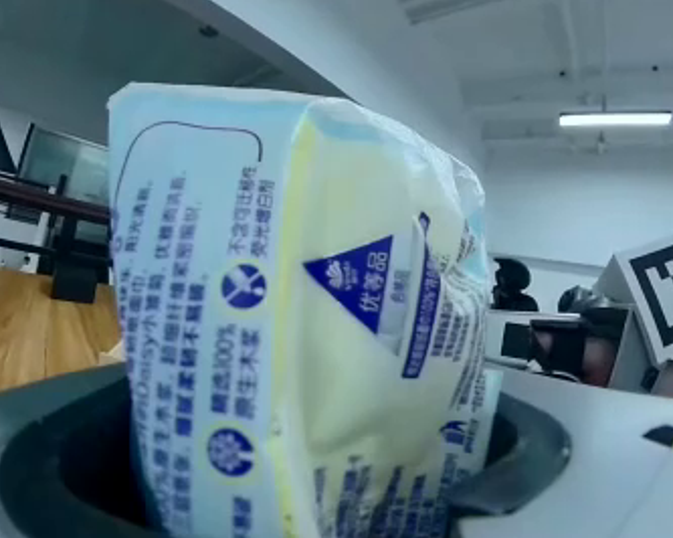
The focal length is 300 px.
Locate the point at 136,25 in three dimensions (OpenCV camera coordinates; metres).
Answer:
(-2.632, -3.193, 2.707)

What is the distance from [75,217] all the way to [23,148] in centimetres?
648.8

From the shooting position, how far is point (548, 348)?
0.508ft

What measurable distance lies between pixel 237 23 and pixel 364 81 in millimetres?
1132

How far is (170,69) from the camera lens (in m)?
3.878

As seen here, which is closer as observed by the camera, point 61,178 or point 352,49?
point 352,49

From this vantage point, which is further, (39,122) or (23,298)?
(39,122)

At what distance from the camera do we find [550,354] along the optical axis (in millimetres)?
154

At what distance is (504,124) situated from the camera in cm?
399.3

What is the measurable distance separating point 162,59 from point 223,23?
3.702m

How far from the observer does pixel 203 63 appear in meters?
3.744

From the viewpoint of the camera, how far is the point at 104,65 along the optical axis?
3622 millimetres

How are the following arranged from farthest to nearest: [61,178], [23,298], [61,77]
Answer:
[61,178], [61,77], [23,298]

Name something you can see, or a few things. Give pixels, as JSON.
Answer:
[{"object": "packet", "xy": [292, 381]}]

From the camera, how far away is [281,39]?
1438 mm

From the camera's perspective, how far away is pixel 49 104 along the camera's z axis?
3953 mm

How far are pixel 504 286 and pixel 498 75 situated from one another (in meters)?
3.092

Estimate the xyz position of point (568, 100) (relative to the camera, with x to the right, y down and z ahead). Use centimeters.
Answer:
(283.5, -183.0, 287.6)
